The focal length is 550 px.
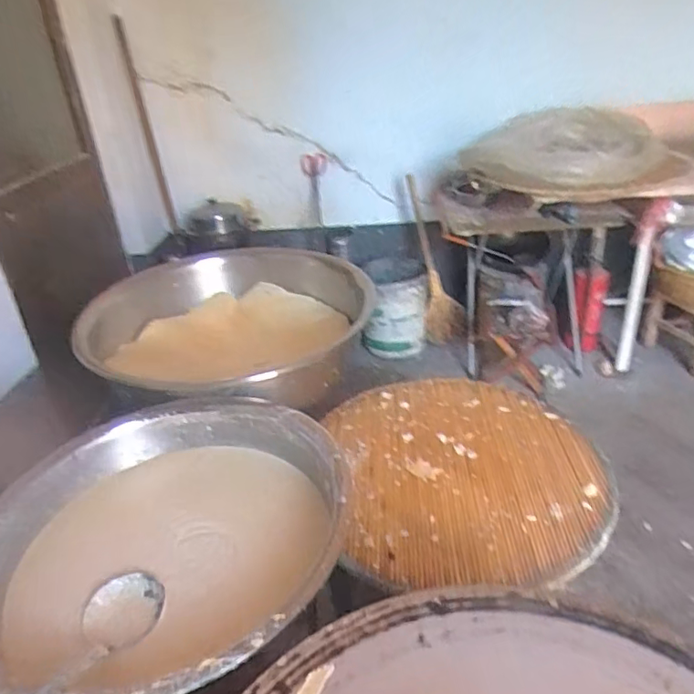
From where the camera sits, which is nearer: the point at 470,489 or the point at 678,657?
the point at 678,657

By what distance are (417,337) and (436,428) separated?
120.7 centimetres

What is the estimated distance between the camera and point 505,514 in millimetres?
975

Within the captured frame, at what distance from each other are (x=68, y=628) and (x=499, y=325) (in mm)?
1651

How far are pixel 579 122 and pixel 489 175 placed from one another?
0.41m

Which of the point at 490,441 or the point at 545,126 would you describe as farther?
the point at 545,126

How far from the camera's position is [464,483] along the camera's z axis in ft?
3.43

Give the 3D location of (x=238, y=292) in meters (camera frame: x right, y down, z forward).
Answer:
(-0.322, -0.162, 1.648)

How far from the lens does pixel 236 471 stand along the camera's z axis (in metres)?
1.00

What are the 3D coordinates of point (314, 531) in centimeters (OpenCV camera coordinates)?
(-5.0, 28.4, 85.6)

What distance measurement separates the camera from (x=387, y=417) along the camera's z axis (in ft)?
4.01

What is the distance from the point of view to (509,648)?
0.57 meters

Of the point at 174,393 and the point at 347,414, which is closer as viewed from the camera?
the point at 174,393

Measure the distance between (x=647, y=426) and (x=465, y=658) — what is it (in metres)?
1.64

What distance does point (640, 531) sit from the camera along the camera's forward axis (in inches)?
63.14

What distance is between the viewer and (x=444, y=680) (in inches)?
21.14

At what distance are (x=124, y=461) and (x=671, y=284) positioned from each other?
2.00 m

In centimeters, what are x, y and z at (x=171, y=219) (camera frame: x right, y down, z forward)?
(-75.5, -54.7, 238.1)

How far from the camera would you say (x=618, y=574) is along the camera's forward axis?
145.9cm

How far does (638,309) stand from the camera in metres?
2.19

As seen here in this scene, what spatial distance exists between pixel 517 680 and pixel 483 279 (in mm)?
1874

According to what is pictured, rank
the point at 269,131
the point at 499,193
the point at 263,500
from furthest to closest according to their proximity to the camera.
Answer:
1. the point at 269,131
2. the point at 499,193
3. the point at 263,500

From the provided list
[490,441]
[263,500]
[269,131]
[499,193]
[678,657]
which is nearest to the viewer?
[678,657]
